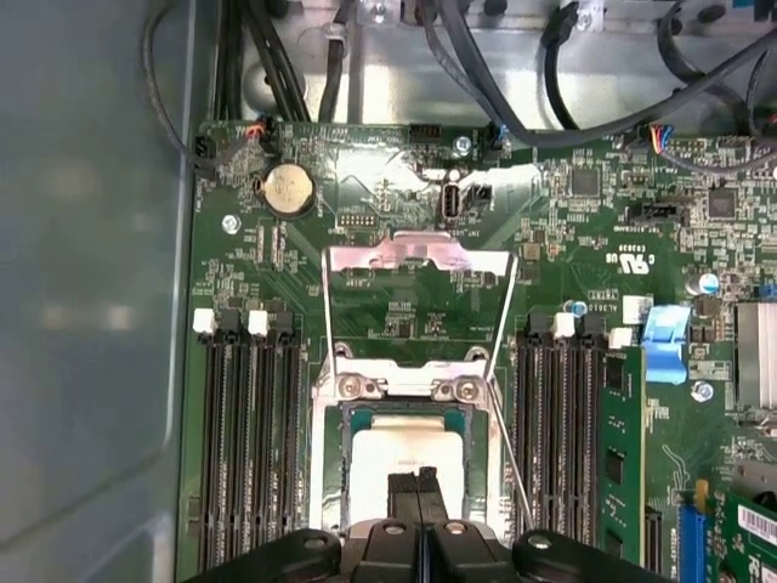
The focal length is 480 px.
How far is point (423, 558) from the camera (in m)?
0.110
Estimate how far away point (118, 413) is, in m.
0.151
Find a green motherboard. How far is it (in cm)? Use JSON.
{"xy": [379, 266], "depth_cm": 15.3}
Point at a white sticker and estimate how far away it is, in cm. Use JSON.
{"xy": [754, 522], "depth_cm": 15.9}
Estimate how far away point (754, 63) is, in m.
0.198
